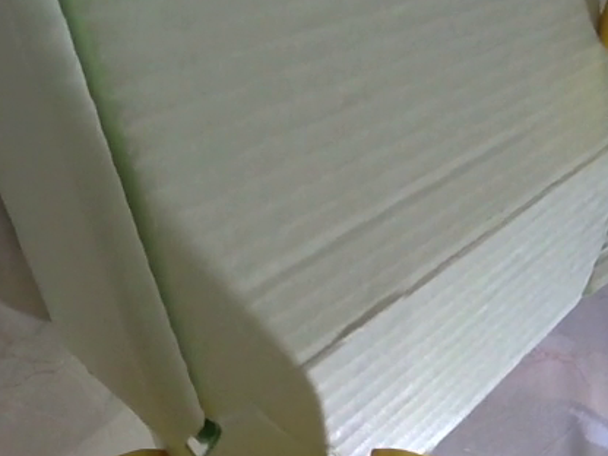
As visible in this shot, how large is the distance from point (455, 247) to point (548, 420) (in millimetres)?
173

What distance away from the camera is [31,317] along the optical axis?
90 mm

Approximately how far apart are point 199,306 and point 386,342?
0.120 ft

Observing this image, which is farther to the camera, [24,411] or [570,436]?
[570,436]

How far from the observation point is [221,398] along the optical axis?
2.73 inches

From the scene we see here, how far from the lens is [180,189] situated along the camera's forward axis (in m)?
0.063

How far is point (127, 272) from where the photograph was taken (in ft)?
0.194

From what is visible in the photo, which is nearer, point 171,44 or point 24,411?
point 171,44

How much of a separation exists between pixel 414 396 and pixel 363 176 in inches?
1.65

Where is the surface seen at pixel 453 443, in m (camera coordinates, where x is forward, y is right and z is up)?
(0.186, 0.049, -0.070)

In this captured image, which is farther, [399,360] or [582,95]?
[582,95]

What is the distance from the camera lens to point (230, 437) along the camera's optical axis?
0.072 m

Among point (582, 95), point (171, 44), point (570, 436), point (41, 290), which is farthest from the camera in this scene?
point (570, 436)

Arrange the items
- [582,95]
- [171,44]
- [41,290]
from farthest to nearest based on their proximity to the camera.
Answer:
1. [582,95]
2. [41,290]
3. [171,44]

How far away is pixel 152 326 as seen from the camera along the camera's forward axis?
6.2cm

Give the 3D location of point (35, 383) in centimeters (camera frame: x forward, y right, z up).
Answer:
(9.2, -4.5, -2.6)

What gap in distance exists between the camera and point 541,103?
0.108 metres

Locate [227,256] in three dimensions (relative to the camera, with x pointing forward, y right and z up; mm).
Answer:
(67, -9, -3)

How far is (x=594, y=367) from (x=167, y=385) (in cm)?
24.6

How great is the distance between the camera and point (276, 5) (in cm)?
6.9

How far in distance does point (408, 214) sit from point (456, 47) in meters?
0.027

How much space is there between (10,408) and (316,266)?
57mm

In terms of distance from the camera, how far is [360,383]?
0.088 metres
